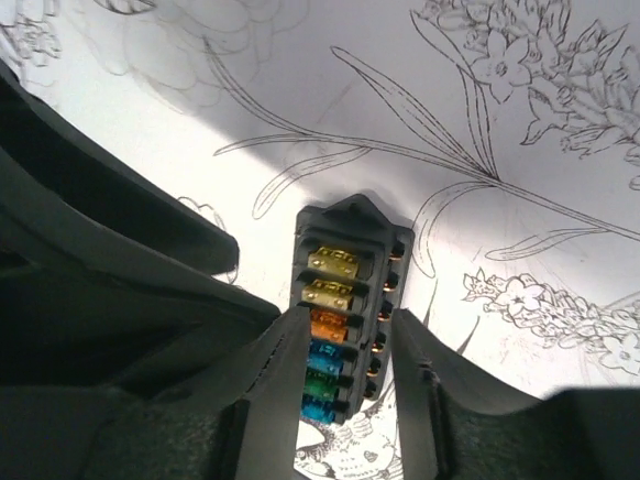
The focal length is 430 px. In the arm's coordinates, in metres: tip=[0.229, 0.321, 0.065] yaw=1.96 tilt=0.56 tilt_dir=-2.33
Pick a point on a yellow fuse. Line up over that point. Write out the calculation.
Yellow fuse: at (328, 260)
Where the gripper would land: (357, 287)
Offset right in the image ≈ -0.012 m
Offset up in the image ≈ 0.009 m
Image right, in the arm's axes = (cos(yaw), sin(yaw)) = (cos(1.96), sin(1.96)) = (-0.379, 0.925)
Image up, in the arm's axes = (-sin(yaw), cos(yaw)) = (-0.925, -0.379)
Move = offset right × image right + offset up × image up = -0.012 × (-0.379, 0.925) + 0.009 × (-0.925, -0.379) = (-0.004, -0.015) m
New position = tip + move = (0.229, 0.321) + (-0.004, -0.015) = (0.225, 0.306) m
Distance to move = √((-0.004)² + (-0.015)²) = 0.016 m
Lined up before moving (within 0.02 m)? 0.016 < 0.02, so yes
